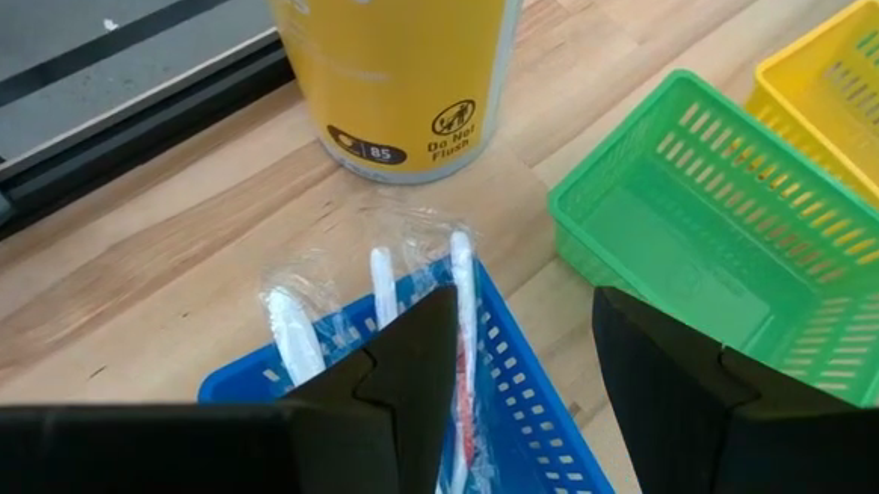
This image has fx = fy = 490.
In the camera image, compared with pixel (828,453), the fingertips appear higher.
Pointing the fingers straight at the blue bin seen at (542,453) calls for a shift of 1 cm right and 10 cm down.
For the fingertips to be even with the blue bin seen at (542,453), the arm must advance 6 cm.
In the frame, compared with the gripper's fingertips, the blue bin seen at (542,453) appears lower.
